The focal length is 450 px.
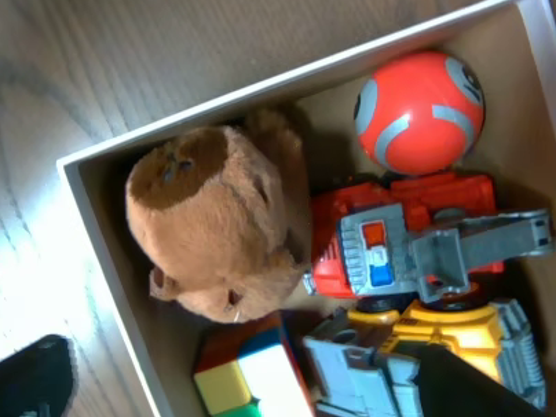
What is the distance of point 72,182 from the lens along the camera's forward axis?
0.17 metres

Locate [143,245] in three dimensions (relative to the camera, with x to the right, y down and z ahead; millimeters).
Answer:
(-56, 15, 181)

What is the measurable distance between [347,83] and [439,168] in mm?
77

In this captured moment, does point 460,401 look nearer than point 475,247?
Yes

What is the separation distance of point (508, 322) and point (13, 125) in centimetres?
28.8

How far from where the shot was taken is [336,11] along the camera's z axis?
258 millimetres

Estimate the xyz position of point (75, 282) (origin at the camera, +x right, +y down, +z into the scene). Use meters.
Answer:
(-0.128, 0.047, 0.271)

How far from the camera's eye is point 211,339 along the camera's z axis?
0.26 metres

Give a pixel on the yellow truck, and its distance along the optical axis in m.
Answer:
[472, 335], 0.202 m

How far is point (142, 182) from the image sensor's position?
184mm

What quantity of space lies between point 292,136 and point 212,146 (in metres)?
0.04

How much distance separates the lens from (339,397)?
0.22 metres

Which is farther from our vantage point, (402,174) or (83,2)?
(83,2)

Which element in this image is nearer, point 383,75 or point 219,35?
point 383,75

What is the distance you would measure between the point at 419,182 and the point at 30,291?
0.786 ft

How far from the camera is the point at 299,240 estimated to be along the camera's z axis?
0.21 m

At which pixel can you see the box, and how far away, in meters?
[98,247], 0.174 meters

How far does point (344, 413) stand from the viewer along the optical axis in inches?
8.78

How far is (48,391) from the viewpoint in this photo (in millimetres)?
85
